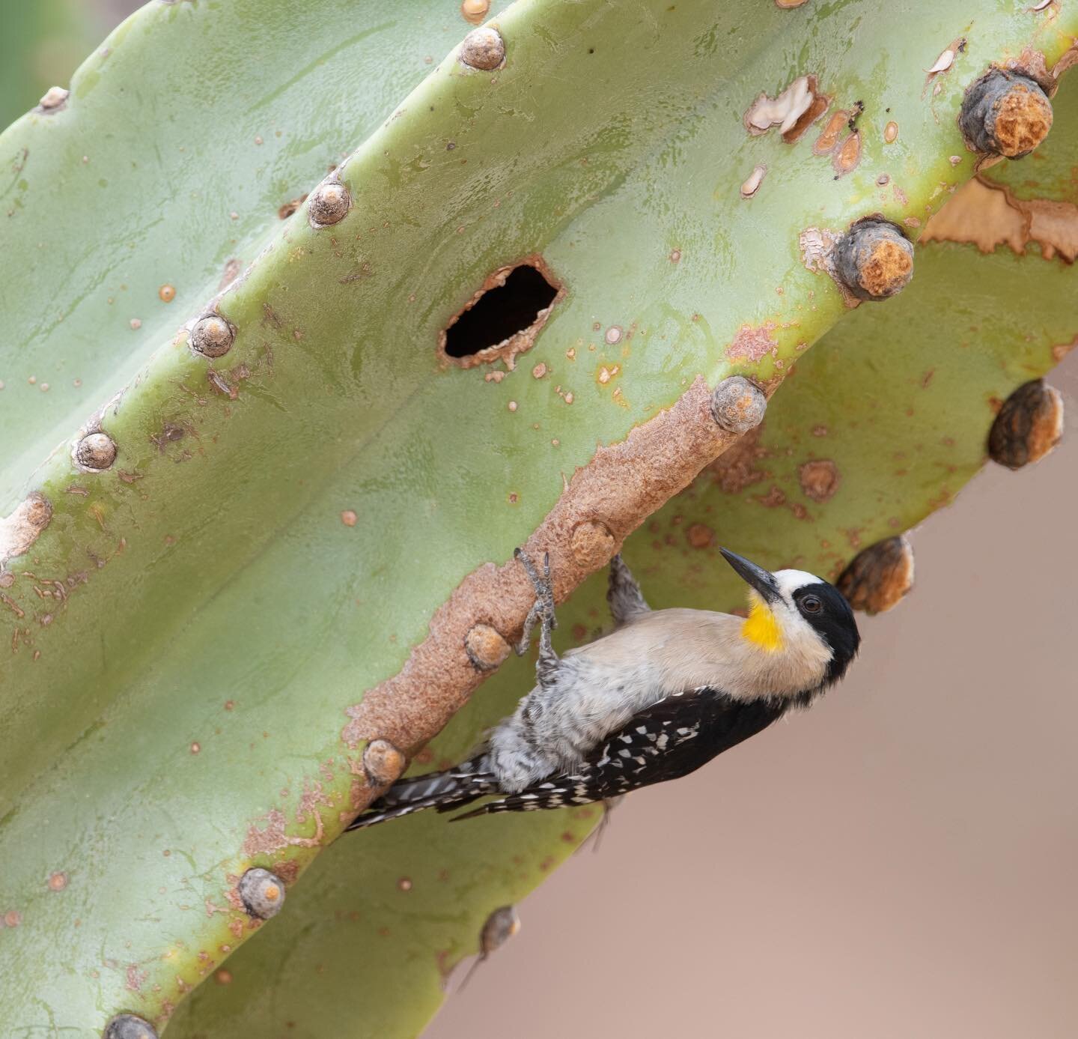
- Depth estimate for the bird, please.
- 508 millimetres
